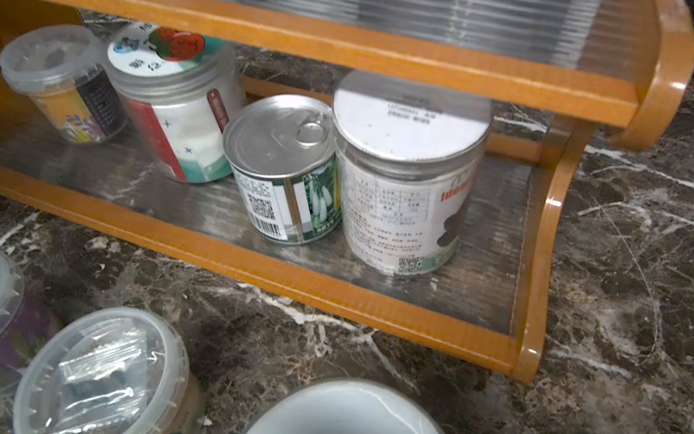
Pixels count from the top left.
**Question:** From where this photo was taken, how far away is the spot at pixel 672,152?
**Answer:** Its depth is about 34.0 centimeters.

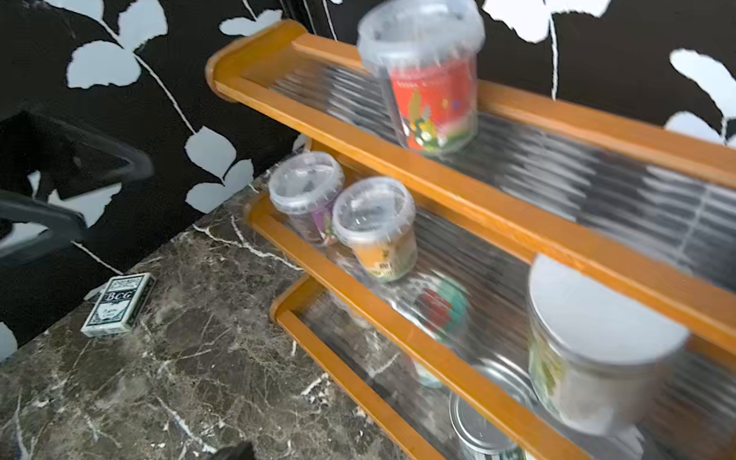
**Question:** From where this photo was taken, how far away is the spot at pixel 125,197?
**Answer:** Its depth is about 76.6 centimeters.

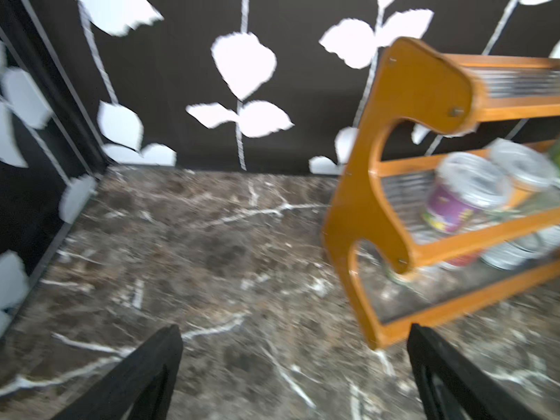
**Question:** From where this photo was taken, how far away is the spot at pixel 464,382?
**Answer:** Its depth is about 6.7 centimeters.

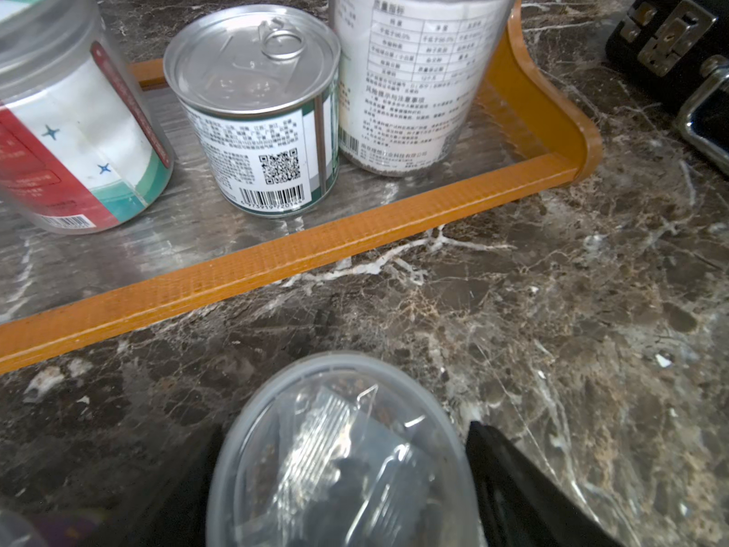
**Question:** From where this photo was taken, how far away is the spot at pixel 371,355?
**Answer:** Its depth is about 15.6 centimeters.

